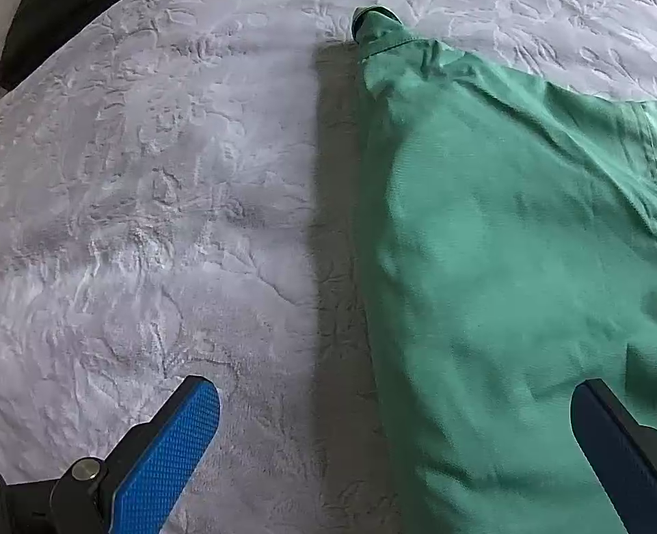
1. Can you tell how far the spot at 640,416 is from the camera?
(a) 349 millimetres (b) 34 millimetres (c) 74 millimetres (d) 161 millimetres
d
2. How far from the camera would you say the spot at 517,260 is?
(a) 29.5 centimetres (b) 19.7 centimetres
b
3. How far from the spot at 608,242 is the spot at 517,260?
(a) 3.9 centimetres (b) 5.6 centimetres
b
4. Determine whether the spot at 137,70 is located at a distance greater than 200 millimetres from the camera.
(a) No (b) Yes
b
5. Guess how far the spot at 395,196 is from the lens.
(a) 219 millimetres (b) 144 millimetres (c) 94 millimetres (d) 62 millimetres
a
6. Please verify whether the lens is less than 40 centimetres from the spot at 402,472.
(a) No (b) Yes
b
